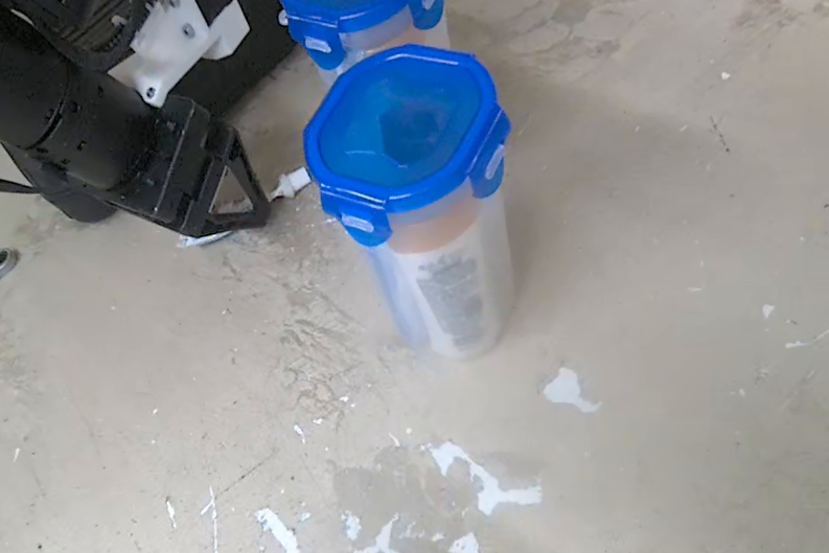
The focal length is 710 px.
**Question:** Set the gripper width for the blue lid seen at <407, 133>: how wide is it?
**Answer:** 8 cm.

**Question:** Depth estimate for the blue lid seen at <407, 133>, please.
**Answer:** 30 cm.

